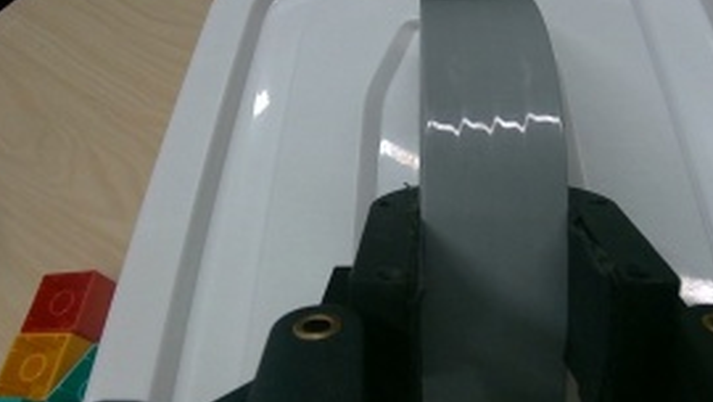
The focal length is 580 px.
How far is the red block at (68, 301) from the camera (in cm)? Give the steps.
Actual size ≈ 2.9 cm
Endpoints: (65, 331), (72, 274)
Size in the image = √((72 − 65)² + (331 − 274)²) = 57 px
Distance from the camera = focal length × actual size / size in the image = 580 × 2.9 / 57 = 29.5 cm
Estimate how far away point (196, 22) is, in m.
0.422
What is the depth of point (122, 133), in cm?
37.4
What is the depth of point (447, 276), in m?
0.091
